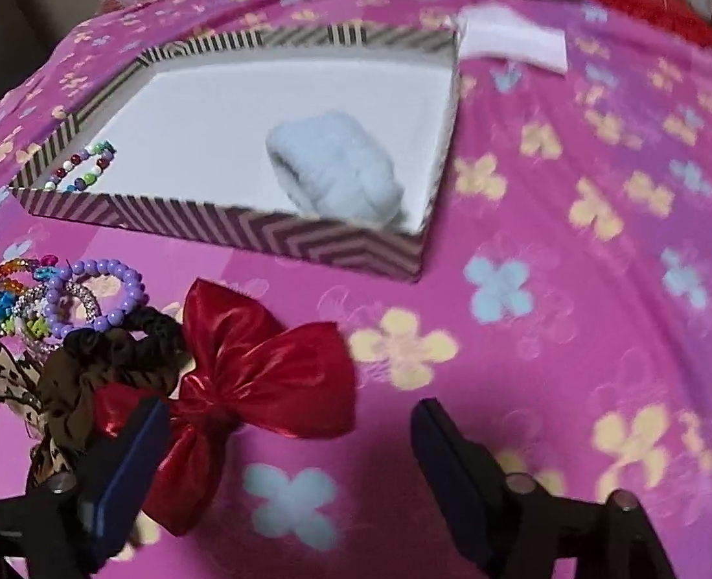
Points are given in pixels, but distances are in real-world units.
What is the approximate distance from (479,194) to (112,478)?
0.710 ft

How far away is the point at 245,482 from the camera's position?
145mm

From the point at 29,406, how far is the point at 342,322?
0.165 meters

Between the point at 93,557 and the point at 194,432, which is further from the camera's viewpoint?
the point at 194,432

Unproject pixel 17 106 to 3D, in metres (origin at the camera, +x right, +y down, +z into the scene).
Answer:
(-0.570, -0.335, 0.446)

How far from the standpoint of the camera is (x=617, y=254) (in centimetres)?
18.6

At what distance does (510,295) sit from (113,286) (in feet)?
0.721

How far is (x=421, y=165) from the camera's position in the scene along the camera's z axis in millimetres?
235

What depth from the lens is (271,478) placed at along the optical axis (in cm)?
14.6

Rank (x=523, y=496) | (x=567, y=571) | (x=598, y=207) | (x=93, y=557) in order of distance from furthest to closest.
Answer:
(x=598, y=207)
(x=567, y=571)
(x=523, y=496)
(x=93, y=557)

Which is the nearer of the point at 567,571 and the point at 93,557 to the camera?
the point at 93,557

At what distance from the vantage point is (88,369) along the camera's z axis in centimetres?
14.5

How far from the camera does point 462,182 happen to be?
22.2cm

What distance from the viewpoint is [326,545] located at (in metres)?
0.130

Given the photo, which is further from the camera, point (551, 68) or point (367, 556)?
point (551, 68)

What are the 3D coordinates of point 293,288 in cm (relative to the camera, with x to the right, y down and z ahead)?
(-3.1, -0.1, 19.5)

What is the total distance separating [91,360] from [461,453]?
15.5 cm

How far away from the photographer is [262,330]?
0.162 meters

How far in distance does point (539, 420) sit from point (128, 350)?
0.179 metres

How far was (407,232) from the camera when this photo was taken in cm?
15.9

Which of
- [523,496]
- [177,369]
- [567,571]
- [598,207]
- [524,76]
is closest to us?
[523,496]

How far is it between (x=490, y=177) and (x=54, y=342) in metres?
0.283

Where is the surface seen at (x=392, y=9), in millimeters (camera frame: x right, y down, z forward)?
(63, -351, 411)
